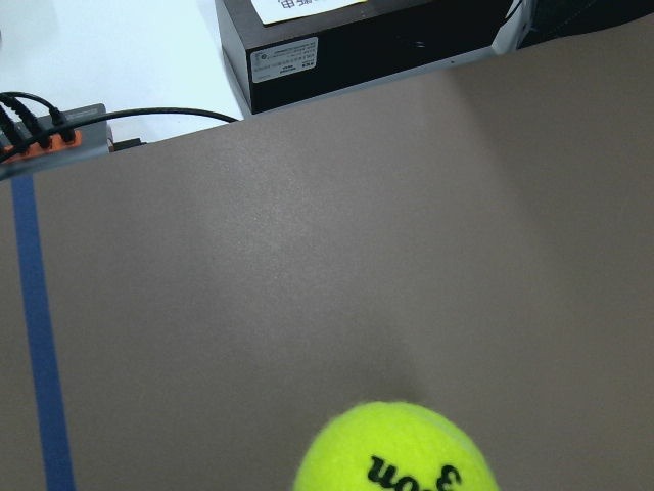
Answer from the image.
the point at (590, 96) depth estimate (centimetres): 28.1
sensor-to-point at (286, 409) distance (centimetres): 20.2
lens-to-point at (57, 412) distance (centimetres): 19.5
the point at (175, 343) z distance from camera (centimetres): 21.0
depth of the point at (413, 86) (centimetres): 27.5
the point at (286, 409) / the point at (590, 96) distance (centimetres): 24.9
